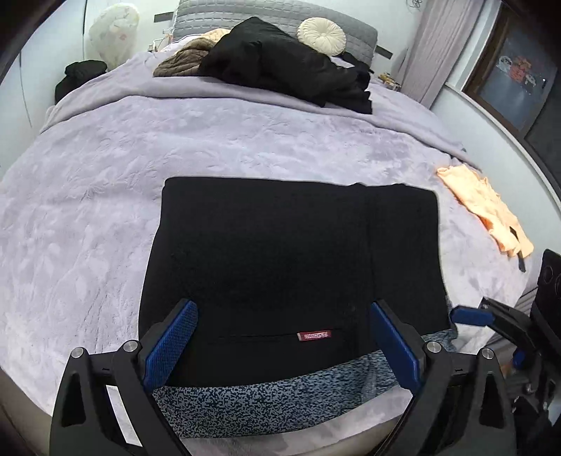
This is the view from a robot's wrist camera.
<question>depth of the small red label located at [313, 335]
(Unit: centimeters) Just the number.</question>
<answer>13.1</answer>
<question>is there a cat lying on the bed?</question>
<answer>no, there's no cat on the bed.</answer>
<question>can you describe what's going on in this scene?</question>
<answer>a gripper with blue pads is over a bed with a pale cover, where a black piece of fabric with a speckled grey band is laid out. more dark cloth is heaped near the headboard beside a round cream cushion. an orange cloth lies near the right edge of the bed.</answer>
<question>Can you tell how far the lavender blanket located at [105, 210] is from the camera (centimeters)? Just the number.</question>
<answer>19.1</answer>
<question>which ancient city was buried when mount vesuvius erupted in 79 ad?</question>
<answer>pompeii was buried by that eruption.</answer>
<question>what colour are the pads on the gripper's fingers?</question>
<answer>dark blue</answer>
<question>In terms of distance from the camera, does the spot at pixel [449, 177] exceed the spot at pixel [169, 124]? True or false?</question>
<answer>True.</answer>
